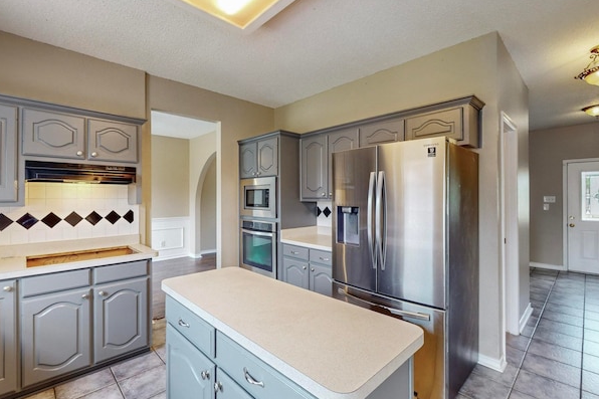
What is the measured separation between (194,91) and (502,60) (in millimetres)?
3106

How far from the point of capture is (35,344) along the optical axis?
1972 mm

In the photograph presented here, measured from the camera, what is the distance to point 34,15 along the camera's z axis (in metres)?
2.03

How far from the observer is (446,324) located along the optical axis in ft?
6.22

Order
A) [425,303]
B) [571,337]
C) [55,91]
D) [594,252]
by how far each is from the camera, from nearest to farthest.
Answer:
[425,303] < [55,91] < [571,337] < [594,252]

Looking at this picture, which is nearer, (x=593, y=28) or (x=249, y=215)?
(x=593, y=28)

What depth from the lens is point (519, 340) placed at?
9.38 ft

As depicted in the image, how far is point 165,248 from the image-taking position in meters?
6.16

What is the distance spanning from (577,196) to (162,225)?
7.95 meters

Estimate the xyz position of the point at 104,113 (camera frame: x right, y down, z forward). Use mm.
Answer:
(-1661, -734, 2394)

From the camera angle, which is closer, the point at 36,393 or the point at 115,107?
the point at 36,393

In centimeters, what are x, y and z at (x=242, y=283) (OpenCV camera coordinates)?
(-32, 47, 161)

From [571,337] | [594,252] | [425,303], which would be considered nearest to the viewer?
[425,303]

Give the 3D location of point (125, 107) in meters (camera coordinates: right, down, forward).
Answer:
(-1.73, -0.92, 2.80)

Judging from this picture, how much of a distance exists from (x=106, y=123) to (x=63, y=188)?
2.39 ft

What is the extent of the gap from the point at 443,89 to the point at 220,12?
1970 mm

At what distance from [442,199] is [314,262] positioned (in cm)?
148

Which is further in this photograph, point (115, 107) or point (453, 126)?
point (115, 107)

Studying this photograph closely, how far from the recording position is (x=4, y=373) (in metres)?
1.87

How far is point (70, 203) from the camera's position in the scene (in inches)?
102

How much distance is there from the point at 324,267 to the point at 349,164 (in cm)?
109

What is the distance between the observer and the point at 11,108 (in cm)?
202

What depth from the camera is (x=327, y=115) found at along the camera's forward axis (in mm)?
3633
